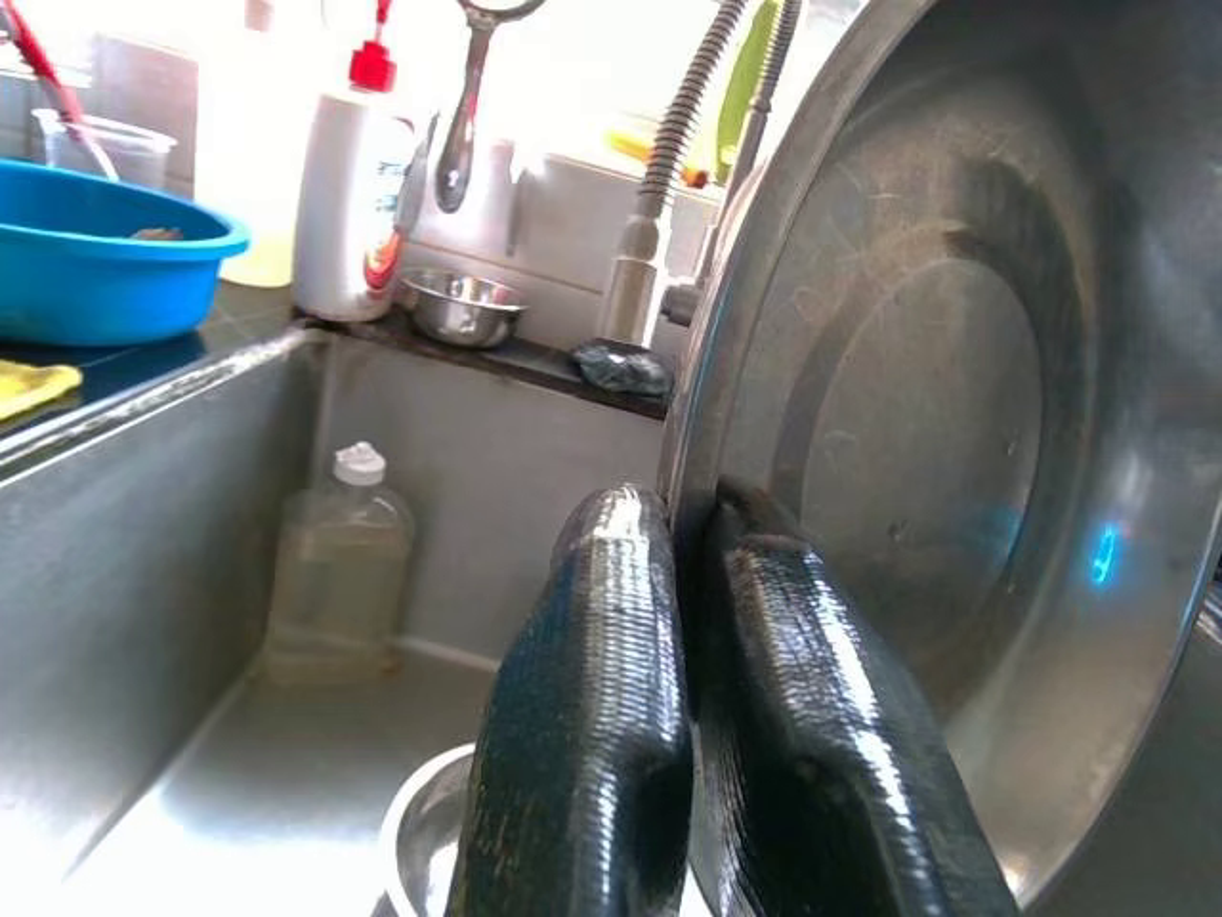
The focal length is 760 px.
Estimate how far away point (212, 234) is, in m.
0.417
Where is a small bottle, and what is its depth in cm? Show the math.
Location: (346, 533)
Endpoints: (279, 557), (403, 574)
Size in the image = √((403 − 279)² + (574 − 557)²) = 125 px
Actual size ≈ 7.7 cm
Distance from the camera = focal length × actual size / size in the image = 760 × 7.7 / 125 = 46.8 cm
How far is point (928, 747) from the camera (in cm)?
5.9
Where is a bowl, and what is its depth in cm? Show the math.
Location: (461, 310)
Endpoints: (405, 298), (515, 322)
Size in the image = √((515 − 405)² + (322 − 298)²) = 113 px
Actual size ≈ 7.6 cm
Distance from the camera = focal length × actual size / size in the image = 760 × 7.6 / 113 = 51.1 cm
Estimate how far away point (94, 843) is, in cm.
36.8
